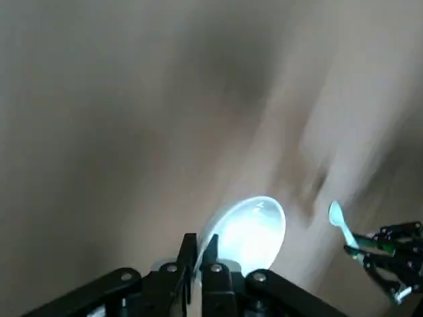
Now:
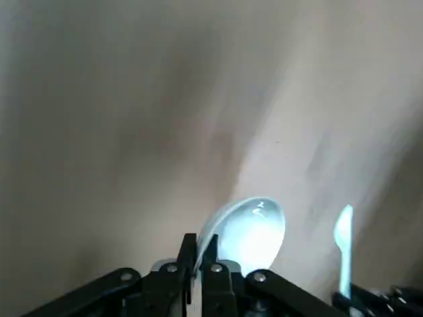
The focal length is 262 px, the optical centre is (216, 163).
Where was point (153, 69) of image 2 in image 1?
[129, 53]
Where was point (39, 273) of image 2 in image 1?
[26, 257]
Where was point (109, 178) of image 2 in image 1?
[91, 162]
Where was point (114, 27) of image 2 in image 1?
[88, 11]
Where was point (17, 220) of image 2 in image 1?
[1, 204]
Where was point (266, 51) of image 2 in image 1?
[242, 35]
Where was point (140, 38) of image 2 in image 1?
[114, 23]
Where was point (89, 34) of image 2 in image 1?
[62, 19]
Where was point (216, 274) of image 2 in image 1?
on the gripper
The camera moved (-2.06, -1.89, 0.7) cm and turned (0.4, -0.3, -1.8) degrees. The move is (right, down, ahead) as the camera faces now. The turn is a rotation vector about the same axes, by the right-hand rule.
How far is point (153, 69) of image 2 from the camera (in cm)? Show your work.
In image 1: (129, 53)
Lens distortion: small
Corrected for the turn = (129, 53) rotated by (-0.4, 0.3, 1.8) degrees = (134, 53)
Parallax in x = 134 − 153 = -19 px
Pixels from centre = 134 − 216 = -82 px
Depth = (focal length × move right − pixels from centre × move ahead) ÷ parallax = (262 × (-2.06) − (-82) × 0.7) ÷ (-19) = (-539.72 − (-57.4)) ÷ (-19) = -482.32 ÷ (-19) = 25.4 cm
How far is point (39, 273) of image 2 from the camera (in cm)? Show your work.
In image 1: (26, 257)
Lens distortion: small
Corrected for the turn = (26, 257) rotated by (-0.4, 0.3, 1.8) degrees = (25, 253)
Parallax in y = 253 − 273 = -20 px
Pixels from centre = 253 − 163 = 90 px
Depth = (focal length × move down − pixels from centre × move ahead) ÷ parallax = (262 × (-1.89) − 90 × 0.7) ÷ (-20) = (-495.18 − 63) ÷ (-20) = -558.18 ÷ (-20) = 27.9 cm
